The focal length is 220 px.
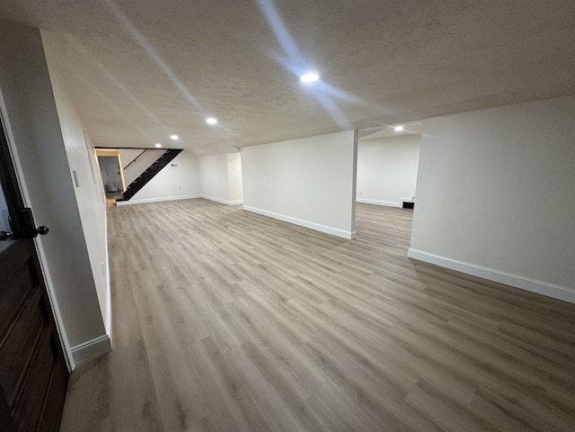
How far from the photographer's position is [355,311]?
2133 mm

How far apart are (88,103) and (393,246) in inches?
191

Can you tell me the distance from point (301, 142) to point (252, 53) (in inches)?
130

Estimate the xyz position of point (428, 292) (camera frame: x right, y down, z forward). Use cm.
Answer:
(156, 84, 245)

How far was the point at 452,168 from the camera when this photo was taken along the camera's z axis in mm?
2787

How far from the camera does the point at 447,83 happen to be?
196 centimetres

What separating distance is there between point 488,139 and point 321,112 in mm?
1974

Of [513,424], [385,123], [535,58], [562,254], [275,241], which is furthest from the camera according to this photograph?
[275,241]

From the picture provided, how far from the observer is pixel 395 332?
1.86m

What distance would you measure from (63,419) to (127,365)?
371 mm

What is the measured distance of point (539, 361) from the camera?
1.57 metres

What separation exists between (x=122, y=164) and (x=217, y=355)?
36.4 feet

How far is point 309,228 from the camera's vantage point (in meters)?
4.98

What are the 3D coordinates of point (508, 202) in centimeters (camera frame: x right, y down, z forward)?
(245, -14, 245)

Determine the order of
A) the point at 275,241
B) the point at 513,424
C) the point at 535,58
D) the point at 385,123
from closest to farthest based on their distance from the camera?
the point at 513,424 < the point at 535,58 < the point at 385,123 < the point at 275,241

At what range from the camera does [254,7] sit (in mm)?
1097

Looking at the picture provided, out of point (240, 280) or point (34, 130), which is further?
point (240, 280)

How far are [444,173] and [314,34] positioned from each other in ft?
8.15

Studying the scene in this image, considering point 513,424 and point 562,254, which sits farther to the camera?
point 562,254

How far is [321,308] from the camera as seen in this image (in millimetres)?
2193

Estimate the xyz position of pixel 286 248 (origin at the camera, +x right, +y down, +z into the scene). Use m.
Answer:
(-0.02, 0.56, 3.78)

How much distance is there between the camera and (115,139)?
19.1 feet

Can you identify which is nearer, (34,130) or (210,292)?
(34,130)
